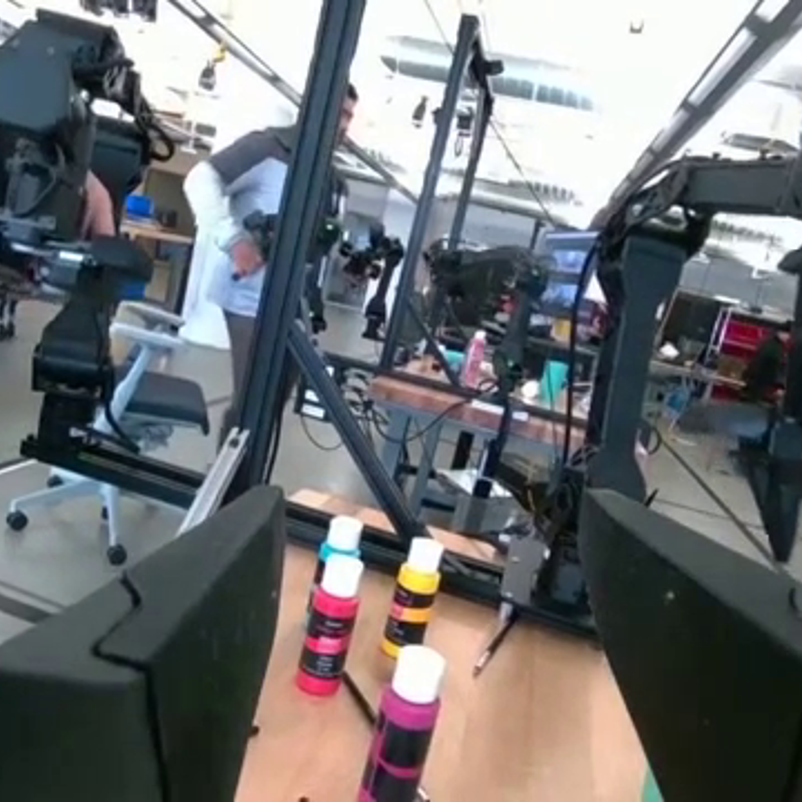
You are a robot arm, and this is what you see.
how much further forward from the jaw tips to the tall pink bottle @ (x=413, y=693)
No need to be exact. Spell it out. twenty-three centimetres
